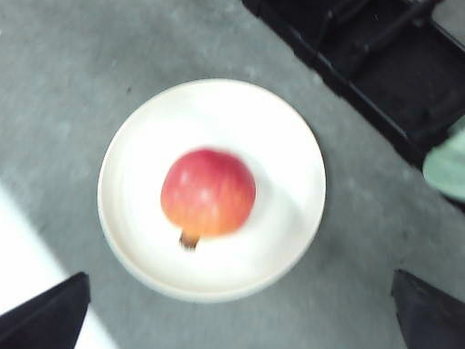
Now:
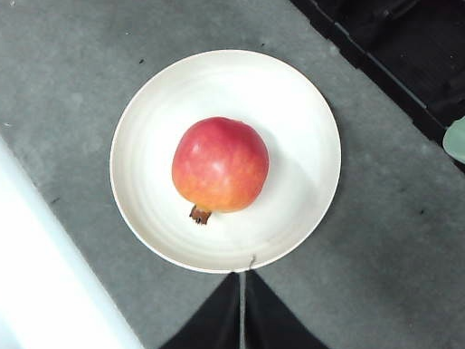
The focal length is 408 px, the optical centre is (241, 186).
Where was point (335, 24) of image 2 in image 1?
[318, 55]
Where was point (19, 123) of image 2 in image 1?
[6, 152]
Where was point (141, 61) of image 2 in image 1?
[128, 90]
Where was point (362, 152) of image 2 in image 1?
[346, 178]
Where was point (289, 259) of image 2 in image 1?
[277, 284]
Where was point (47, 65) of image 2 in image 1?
[35, 94]
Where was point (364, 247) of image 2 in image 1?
[349, 270]
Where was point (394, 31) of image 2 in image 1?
[374, 60]
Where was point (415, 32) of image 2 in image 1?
[394, 61]
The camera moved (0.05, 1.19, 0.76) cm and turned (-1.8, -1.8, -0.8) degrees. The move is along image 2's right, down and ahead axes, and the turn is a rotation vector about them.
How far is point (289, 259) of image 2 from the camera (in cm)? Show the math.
In image 1: (277, 284)
Lens distortion: small
With the camera's turn undone = (277, 284) rotated by (1.8, 1.8, 0.8) degrees = (288, 271)
Disparity in y = 271 - 259 = 12 px
Pixels from centre = 271 - 186 = 85 px
Depth = (focal length × move down - pixels from centre × move ahead) / disparity = (408 × 1.19 - 85 × 0.76) / 12 = (485.52 - 64.6) / 12 = 420.92 / 12 = 35.1 cm
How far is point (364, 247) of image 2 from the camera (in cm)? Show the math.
In image 1: (349, 270)
Lens distortion: small
With the camera's turn undone = (349, 270) rotated by (1.8, 1.8, 0.8) degrees = (361, 259)
Disparity in y = 259 - 247 = 12 px
Pixels from centre = 259 - 186 = 73 px
Depth = (focal length × move down - pixels from centre × move ahead) / disparity = (408 × 1.19 - 73 × 0.76) / 12 = (485.52 - 55.48) / 12 = 430.04 / 12 = 35.8 cm
